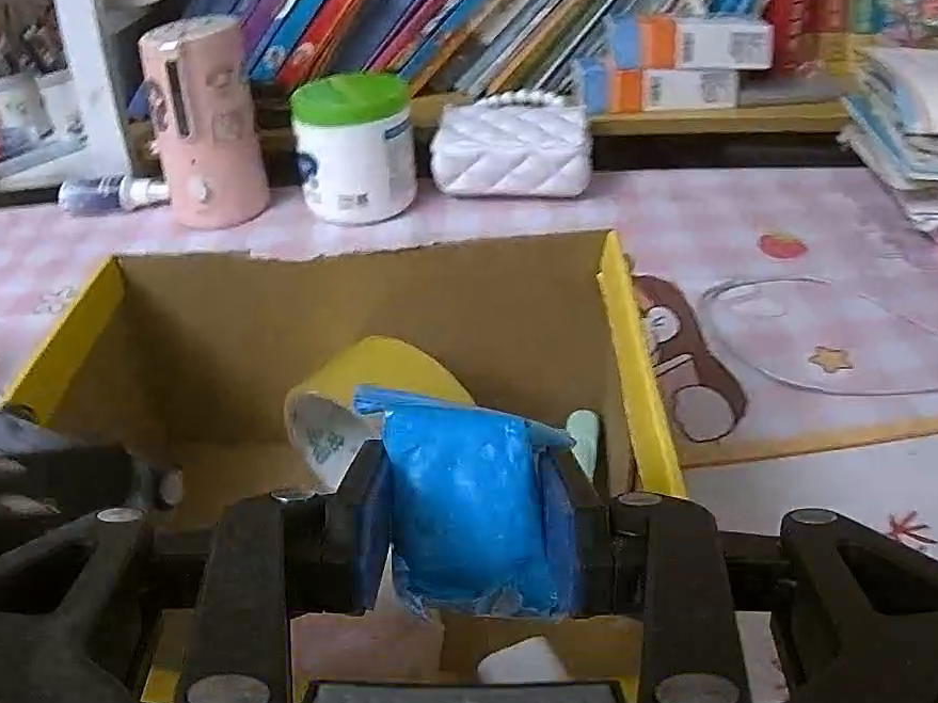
Operator: Would a ruler show the green-lidded white jar as wider than 16 cm? Yes or no?
Robot: no
Operator: Estimate how far the box near x=178, y=357 lies from the green-lidded white jar near x=350, y=122 in the physical scene.
Robot: 26.3 cm
Operator: In this image, which is closer: the white quilted pouch near x=522, y=141 or the box near x=178, y=357?
Robot: the box
